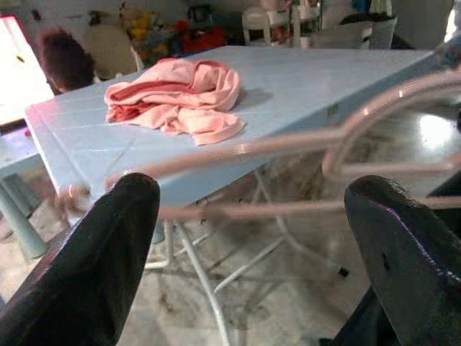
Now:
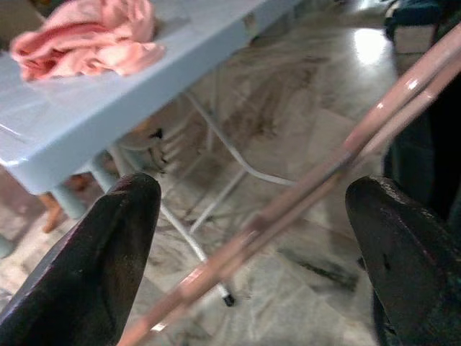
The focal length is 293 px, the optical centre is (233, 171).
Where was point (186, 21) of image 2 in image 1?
[269, 96]
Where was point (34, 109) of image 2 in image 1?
[110, 158]
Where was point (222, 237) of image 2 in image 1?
[245, 303]
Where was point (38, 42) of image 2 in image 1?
[129, 91]
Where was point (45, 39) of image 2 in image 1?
[135, 90]
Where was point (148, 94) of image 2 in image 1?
[220, 169]
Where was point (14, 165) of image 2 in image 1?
hidden
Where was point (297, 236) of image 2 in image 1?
[327, 327]
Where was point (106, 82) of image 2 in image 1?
[180, 145]
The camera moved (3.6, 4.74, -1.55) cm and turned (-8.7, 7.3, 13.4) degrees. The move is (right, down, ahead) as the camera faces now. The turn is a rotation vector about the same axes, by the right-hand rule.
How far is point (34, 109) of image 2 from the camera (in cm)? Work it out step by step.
Match in image 1: (110, 158)
Lens distortion: small
Corrected for the turn = (110, 158) rotated by (8.7, -7.3, -13.4) degrees = (57, 147)
Shift in y = 147 - 109 = 38 px
Pixels from centre = 147 - 171 = -24 px
Depth = (focal length · move down - pixels from centre · move ahead) / shift = (293 · 4.74 - (-24) · (-1.55)) / 38 = (1388.82 - 37.2) / 38 = 1351.62 / 38 = 35.6 cm
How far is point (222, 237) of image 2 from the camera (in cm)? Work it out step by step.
Match in image 1: (245, 303)
Lens distortion: small
Corrected for the turn = (245, 303) rotated by (8.7, -7.3, -13.4) degrees = (232, 251)
Shift in y = 251 - 237 = 14 px
Pixels from centre = 251 - 171 = 80 px
Depth = (focal length · move down - pixels from centre · move ahead) / shift = (293 · 4.74 - 80 · (-1.55)) / 14 = (1388.82 - (-124)) / 14 = 1512.82 / 14 = 108.1 cm
